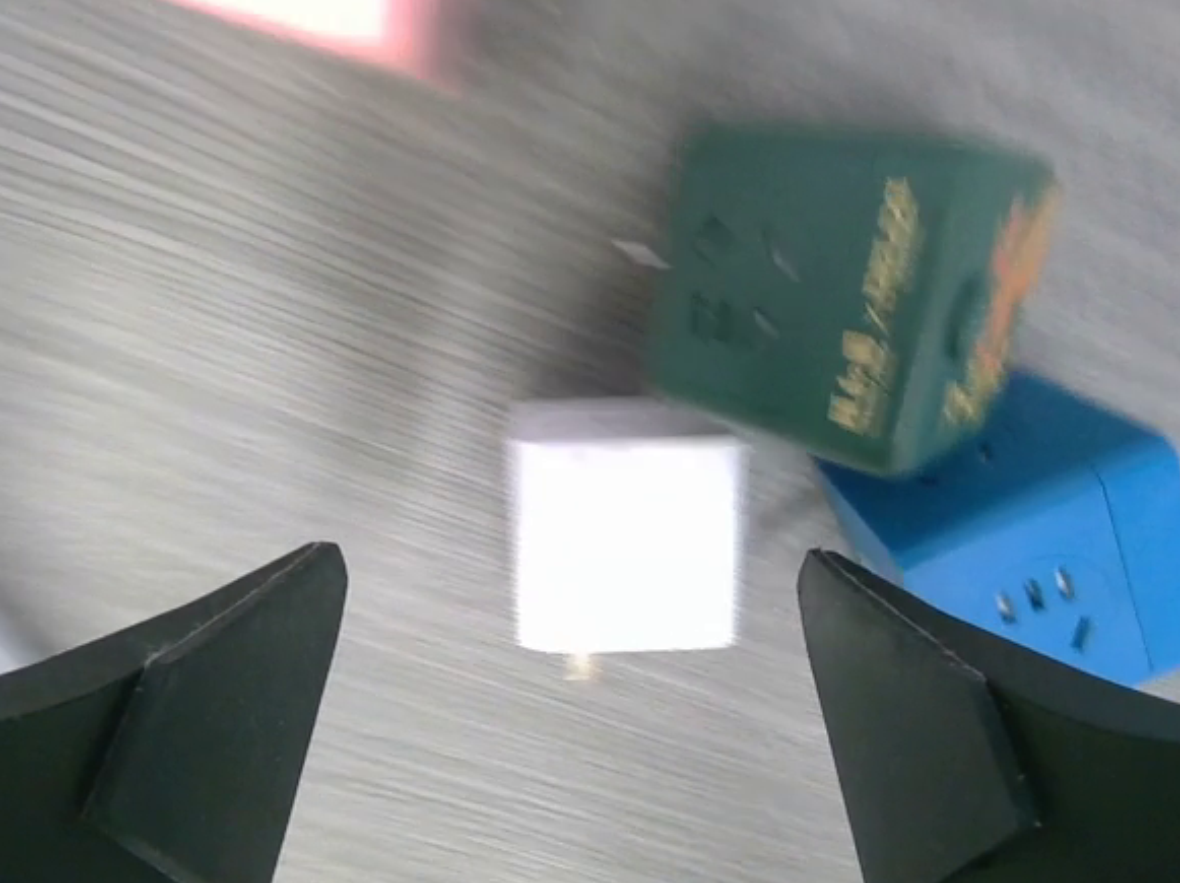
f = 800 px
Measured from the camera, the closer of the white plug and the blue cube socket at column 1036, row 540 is the blue cube socket.
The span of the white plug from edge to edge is 5.6 centimetres.
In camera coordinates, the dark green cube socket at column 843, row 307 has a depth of 13.6 centimetres.
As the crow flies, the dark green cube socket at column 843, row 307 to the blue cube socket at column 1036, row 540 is 6.7 centimetres.
